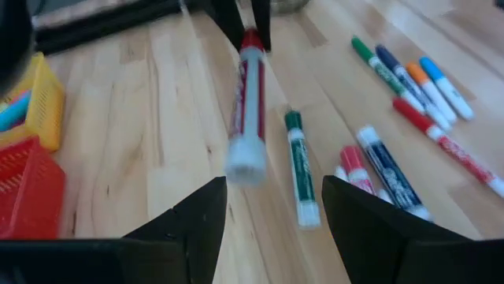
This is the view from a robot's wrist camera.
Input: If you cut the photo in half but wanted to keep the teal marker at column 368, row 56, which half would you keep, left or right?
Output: Right.
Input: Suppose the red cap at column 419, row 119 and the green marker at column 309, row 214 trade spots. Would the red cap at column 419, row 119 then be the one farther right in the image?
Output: No.
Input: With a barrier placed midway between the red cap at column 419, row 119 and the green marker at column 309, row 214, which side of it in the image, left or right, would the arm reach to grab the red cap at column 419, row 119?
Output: Right.
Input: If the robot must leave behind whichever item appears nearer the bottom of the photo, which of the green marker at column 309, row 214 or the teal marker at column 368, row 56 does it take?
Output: The teal marker.
